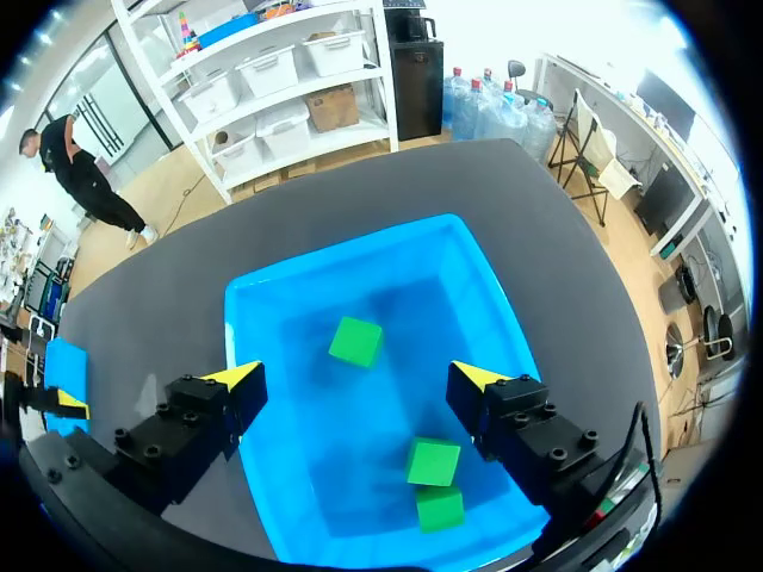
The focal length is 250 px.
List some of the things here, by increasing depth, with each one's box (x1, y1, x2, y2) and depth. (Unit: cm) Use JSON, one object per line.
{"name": "green cube", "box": [407, 437, 460, 487], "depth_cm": 12.1}
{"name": "blue plastic tray", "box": [225, 214, 548, 570], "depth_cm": 15.6}
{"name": "green cube", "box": [329, 317, 383, 368], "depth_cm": 16.6}
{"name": "white plastic bin", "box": [179, 70, 241, 122], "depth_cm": 83.0}
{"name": "white shelf", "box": [191, 68, 383, 141], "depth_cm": 93.3}
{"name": "large water bottle", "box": [523, 98, 556, 162], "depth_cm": 93.4}
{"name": "white plastic bin", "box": [256, 99, 310, 157], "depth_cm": 110.3}
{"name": "large water bottle", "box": [453, 79, 483, 141], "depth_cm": 111.7}
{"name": "large water bottle", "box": [442, 67, 470, 129], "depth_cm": 112.1}
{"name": "white plastic bin", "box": [212, 132, 262, 173], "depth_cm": 114.7}
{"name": "cardboard box", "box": [306, 85, 359, 132], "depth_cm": 120.3}
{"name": "white shelf", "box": [223, 110, 390, 189], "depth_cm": 132.7}

